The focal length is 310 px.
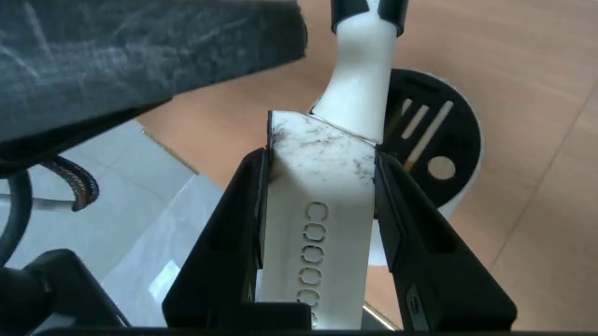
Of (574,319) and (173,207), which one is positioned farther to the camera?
(173,207)

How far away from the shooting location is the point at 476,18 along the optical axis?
555mm

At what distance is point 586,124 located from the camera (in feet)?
1.396

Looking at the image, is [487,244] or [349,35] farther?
[487,244]

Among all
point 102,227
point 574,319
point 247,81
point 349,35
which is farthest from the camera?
point 102,227

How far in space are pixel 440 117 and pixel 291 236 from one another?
0.197 m

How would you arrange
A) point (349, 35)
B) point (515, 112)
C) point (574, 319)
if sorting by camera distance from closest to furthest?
point (349, 35), point (574, 319), point (515, 112)

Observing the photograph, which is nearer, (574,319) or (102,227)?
(574,319)

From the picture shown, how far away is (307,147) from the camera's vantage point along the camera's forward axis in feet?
0.444

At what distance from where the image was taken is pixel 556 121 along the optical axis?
1.433 feet

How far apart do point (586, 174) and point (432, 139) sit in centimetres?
30.2

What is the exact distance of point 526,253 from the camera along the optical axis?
14.81 inches

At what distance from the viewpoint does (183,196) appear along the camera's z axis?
1612mm

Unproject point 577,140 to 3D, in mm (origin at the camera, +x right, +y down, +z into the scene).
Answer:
(390, -36, 419)

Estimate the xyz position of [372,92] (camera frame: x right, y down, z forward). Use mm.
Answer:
(33, -32, 133)

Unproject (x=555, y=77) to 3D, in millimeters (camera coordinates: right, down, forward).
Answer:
(398, -137, 465)

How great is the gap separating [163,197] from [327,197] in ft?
5.383

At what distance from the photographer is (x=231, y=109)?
0.601 meters

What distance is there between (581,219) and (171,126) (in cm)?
67.7

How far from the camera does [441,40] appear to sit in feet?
1.811

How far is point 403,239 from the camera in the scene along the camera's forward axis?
9.4cm

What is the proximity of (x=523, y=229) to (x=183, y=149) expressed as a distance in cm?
55.9

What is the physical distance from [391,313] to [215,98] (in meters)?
0.498
